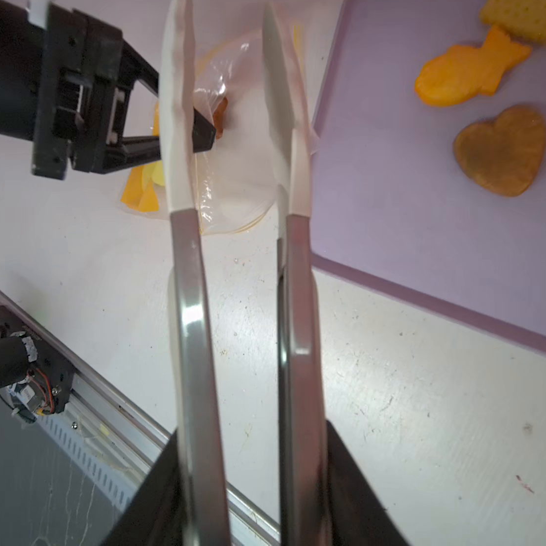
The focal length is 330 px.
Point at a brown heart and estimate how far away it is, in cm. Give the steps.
Pixel: (501, 146)
Opposite edges: (492, 120), (523, 192)
Size in the image = √((523 - 492)² + (192 - 120)²) = 78 px
Physical size ≈ 4.9 cm
Distance from the camera = focal length · physical size / size in the image = 330 · 4.9 / 78 = 20.7 cm
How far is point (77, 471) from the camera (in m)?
0.447
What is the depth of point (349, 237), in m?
0.274
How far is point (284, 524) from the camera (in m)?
0.075
